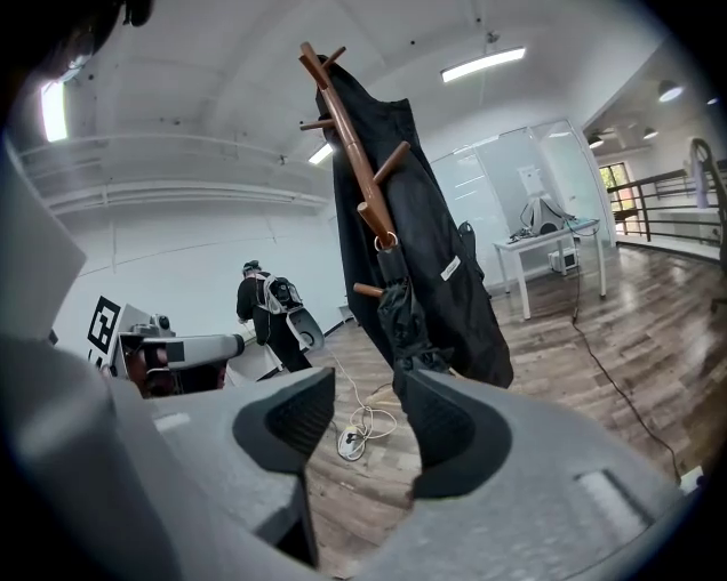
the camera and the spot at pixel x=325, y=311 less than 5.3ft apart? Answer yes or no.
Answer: No
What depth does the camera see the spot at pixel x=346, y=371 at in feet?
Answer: 6.3
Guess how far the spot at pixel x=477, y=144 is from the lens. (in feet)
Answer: 7.1
